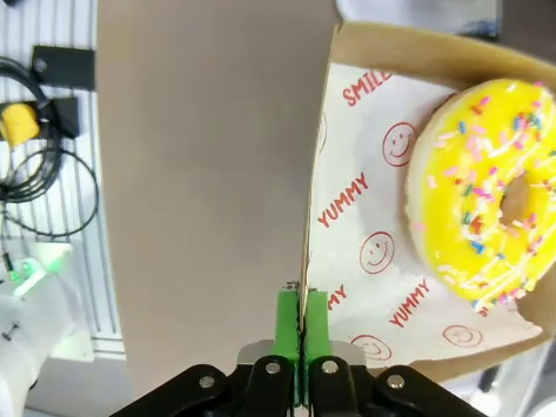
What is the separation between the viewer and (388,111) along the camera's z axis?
17.2 cm

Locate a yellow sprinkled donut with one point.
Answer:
[500,188]

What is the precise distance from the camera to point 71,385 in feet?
5.15

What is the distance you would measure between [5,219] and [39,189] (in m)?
0.09

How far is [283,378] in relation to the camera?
0.327 feet

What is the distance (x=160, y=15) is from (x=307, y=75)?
16.9cm

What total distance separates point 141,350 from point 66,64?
41.5cm

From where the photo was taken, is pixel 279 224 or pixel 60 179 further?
pixel 60 179

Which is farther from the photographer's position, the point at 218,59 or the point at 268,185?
the point at 268,185

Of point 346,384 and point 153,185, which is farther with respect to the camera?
point 153,185

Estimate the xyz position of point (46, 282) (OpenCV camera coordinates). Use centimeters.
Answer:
(-37.7, 12.1, 61.9)

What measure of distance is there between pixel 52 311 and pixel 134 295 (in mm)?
212

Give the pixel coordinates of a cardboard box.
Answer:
[376,207]

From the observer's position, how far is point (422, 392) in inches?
3.58

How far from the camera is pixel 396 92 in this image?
172mm

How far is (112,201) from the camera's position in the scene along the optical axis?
0.47 metres

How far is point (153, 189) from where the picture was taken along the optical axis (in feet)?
1.53

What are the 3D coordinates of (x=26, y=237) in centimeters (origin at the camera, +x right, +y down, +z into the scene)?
(-41.8, 5.0, 62.4)

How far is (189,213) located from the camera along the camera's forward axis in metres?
0.48
